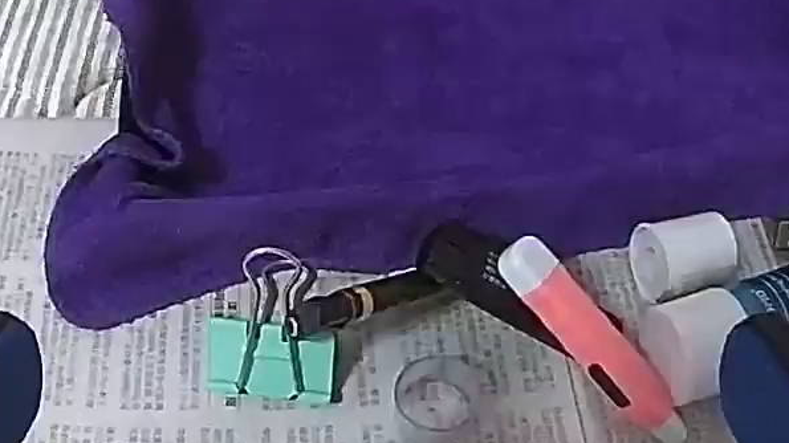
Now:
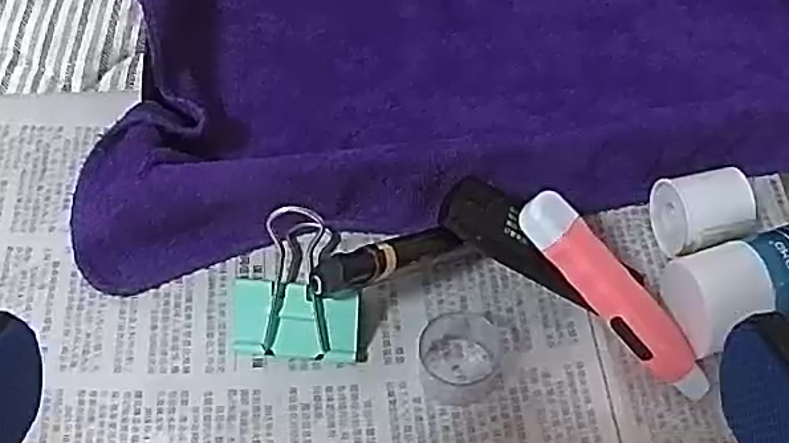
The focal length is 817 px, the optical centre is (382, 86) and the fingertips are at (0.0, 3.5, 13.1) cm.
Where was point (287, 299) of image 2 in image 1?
[262, 338]
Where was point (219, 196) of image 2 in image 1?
[196, 232]
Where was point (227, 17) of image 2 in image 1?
[207, 46]
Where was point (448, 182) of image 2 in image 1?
[428, 224]
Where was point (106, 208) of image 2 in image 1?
[81, 242]
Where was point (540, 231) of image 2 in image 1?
[519, 277]
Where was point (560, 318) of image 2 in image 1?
[538, 363]
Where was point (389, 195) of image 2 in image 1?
[368, 234]
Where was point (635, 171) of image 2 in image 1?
[618, 213]
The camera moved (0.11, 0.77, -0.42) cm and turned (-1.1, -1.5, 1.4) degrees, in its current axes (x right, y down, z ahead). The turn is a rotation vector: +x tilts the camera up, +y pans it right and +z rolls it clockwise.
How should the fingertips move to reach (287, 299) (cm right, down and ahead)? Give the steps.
In image 1: (262, 338)
Lens distortion: too large to triangulate
Estimated depth ≈ 25.6 cm
Right of the camera ≈ -3.1 cm
Down from the camera ≈ 6.9 cm
Offset = (right, down, depth) − fingertips = (-3.1, 6.9, 25.6) − (0.0, 3.5, 13.1) = (-3.1, 3.4, 12.5) cm
Would the fingertips close on that exact spot? no
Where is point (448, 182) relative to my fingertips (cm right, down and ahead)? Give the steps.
In image 1: (428, 224)
Lens distortion: small
With the camera's turn undone = (428, 224) rotated by (1.1, 1.5, -1.4) degrees = (452, 207)
Shift in y = 207 − 182 = 25 px
Pixels from centre = 207 − 86 = 121 px
Depth = (focal length × move down − pixels from centre × move ahead) ÷ shift = (817 × 0.77 − 121 × (-0.42)) ÷ 25 = (629.09 − (-50.82)) ÷ 25 = 679.91 ÷ 25 = 27.2 cm
Right of the camera = (x − centre x) × depth ÷ focal length = (448 − 382) × 27.2 ÷ 817 = 2.2 cm
Down from the camera = (y − centre y) × depth ÷ focal length = (182 − 86) × 27.2 ÷ 817 = 3.2 cm
Offset = (right, down, depth) − fingertips = (2.2, 3.2, 27.2) − (0.0, 3.5, 13.1) = (2.2, -0.3, 14.1) cm
Would the fingertips close on that exact spot? no
